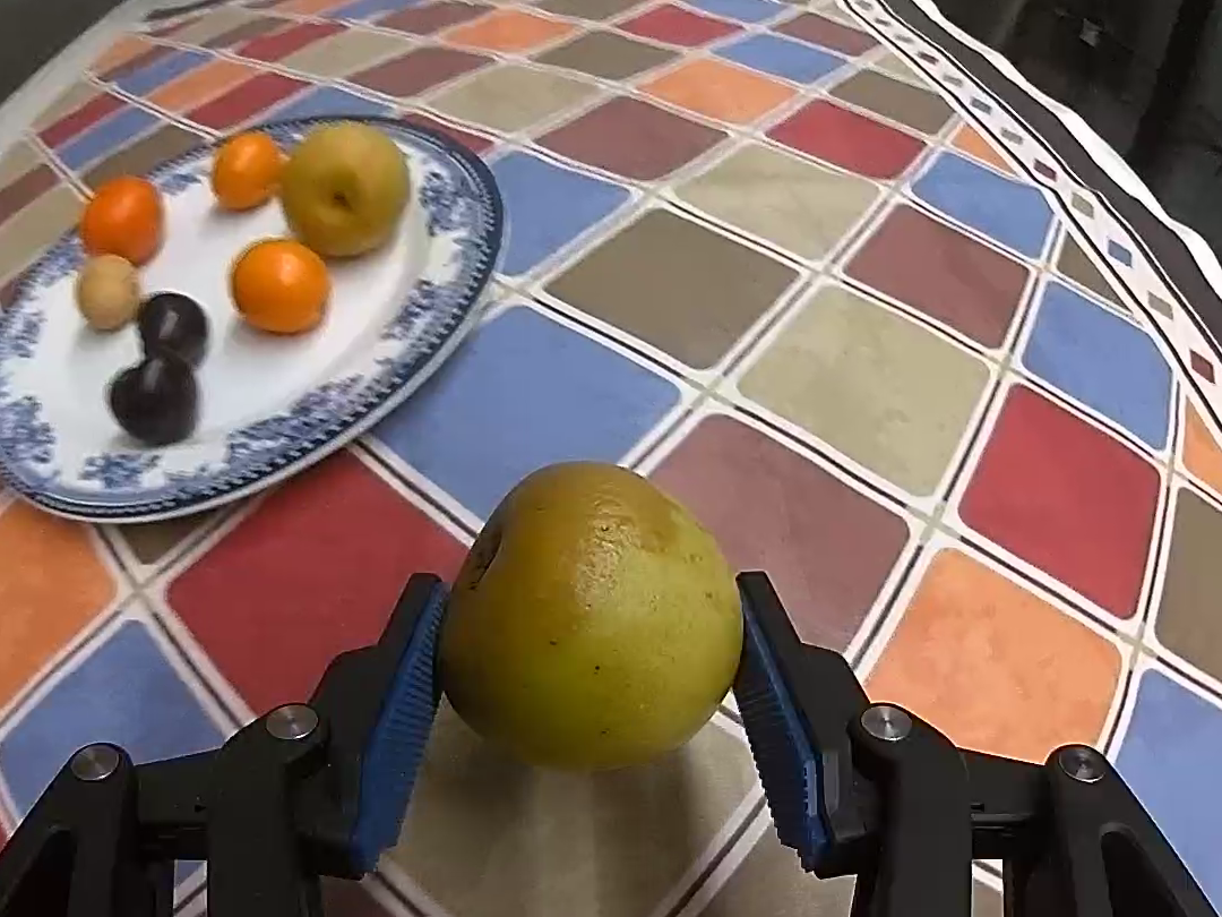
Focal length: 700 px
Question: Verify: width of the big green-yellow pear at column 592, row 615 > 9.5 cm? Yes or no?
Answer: No

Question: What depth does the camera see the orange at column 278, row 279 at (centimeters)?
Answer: The orange at column 278, row 279 sits about 19.9 cm away.

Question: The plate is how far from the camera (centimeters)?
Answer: Close to 19.4 cm.

